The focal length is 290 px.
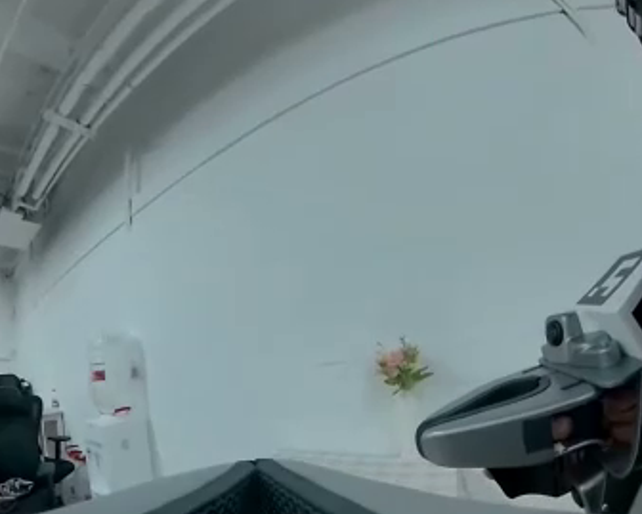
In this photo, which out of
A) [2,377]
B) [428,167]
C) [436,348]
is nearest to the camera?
[436,348]

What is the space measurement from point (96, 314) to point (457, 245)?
226.4 cm

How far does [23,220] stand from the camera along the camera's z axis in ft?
7.062

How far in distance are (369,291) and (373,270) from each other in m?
0.070

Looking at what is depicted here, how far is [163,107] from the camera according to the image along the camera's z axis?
72.40 inches

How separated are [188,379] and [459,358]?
115.0cm

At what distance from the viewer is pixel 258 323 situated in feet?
3.638

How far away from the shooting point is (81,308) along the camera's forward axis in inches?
73.17

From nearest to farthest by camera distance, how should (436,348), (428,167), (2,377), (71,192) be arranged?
(436,348) < (428,167) < (2,377) < (71,192)

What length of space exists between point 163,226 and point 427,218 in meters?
1.356

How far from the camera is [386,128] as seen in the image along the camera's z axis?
1.085 metres

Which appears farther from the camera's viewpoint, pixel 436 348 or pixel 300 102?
pixel 300 102

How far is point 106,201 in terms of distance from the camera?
6.458ft

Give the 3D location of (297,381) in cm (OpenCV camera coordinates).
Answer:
(-7.4, 44.5, 98.2)

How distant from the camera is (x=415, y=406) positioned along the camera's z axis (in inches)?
30.94

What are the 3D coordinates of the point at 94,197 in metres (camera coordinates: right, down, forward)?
(-1.934, -0.630, 2.098)

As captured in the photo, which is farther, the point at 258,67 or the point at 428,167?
the point at 258,67

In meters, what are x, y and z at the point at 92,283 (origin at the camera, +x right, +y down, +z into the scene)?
(-1.771, 0.135, 1.826)

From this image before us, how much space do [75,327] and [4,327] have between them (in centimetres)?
296.0

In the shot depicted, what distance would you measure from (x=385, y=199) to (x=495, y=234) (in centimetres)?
36.3

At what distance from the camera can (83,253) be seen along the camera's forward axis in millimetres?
2009

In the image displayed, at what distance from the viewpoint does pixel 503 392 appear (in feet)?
0.595

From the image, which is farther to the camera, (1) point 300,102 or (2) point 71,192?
(2) point 71,192
